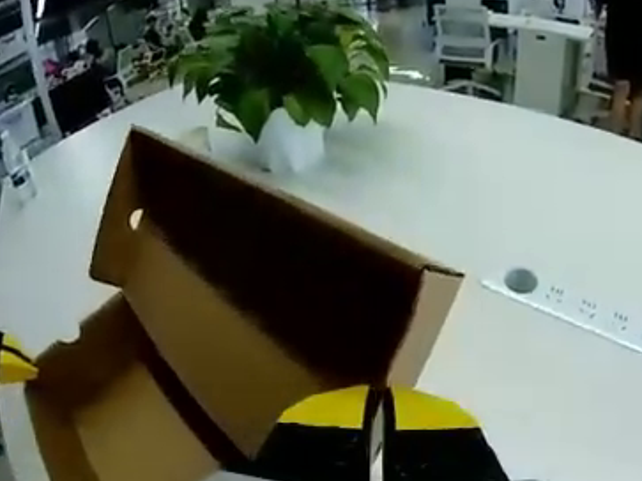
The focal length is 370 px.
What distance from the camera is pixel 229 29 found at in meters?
0.485

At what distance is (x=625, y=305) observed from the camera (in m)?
0.322

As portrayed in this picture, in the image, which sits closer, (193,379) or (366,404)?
(366,404)

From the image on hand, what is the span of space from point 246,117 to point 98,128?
3.680 feet

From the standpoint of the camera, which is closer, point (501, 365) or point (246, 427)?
point (246, 427)

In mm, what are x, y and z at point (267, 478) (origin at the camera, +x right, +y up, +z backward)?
(-12, -48, -65)

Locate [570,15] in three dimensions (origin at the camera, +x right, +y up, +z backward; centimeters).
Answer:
(324.1, 301.7, -348.8)

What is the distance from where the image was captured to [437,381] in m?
0.318

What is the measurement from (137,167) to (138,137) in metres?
0.030

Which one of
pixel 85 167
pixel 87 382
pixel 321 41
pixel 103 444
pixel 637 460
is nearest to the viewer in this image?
pixel 637 460

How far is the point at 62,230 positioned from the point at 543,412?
845 millimetres

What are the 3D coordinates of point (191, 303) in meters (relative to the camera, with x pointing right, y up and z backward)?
(-0.092, -0.045, -0.252)

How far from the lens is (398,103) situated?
90.8 centimetres

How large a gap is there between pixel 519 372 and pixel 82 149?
134.2cm

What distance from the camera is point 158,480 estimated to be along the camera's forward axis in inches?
10.53

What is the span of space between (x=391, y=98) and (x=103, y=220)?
84.5 cm

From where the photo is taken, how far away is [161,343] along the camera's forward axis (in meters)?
0.270

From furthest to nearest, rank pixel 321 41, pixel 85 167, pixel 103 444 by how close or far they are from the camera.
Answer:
1. pixel 85 167
2. pixel 321 41
3. pixel 103 444

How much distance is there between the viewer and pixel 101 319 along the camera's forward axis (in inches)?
12.88

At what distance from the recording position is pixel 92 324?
32.1 cm

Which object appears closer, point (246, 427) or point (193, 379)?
point (246, 427)

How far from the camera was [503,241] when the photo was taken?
0.448 m

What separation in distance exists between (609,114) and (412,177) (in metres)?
2.466
